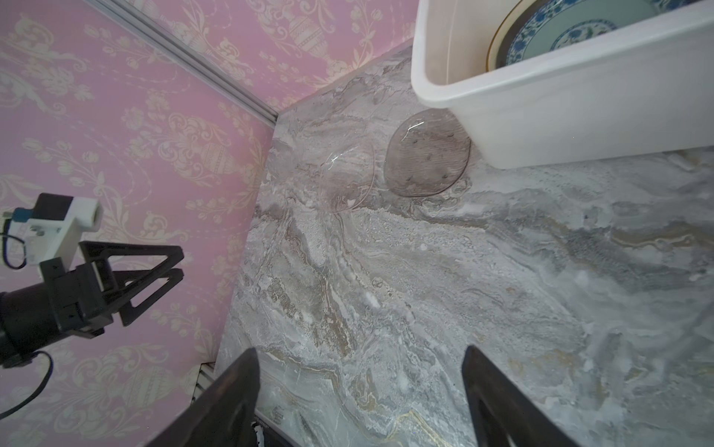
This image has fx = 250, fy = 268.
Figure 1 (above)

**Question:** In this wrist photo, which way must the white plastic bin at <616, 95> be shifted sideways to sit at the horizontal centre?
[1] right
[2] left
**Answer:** 2

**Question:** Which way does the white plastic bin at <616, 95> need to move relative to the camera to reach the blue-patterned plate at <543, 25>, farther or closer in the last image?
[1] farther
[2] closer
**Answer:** 1

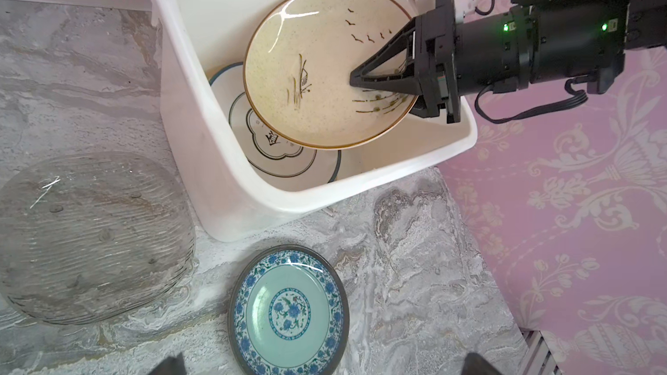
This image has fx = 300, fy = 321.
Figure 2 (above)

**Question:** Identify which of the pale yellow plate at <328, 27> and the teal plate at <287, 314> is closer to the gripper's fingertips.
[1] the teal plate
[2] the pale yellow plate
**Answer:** 1

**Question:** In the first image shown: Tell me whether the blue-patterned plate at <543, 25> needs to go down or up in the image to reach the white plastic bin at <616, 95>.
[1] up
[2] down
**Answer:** 2

